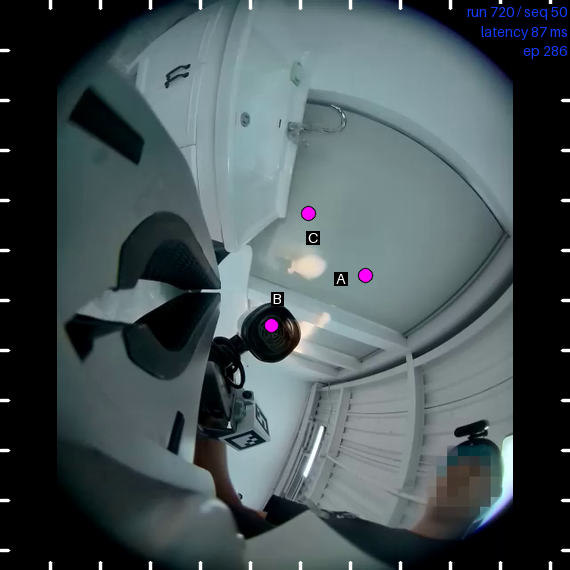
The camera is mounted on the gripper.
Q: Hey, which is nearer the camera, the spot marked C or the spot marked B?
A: spot marked B
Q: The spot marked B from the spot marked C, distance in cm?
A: 91.4
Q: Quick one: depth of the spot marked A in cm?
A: 102.7
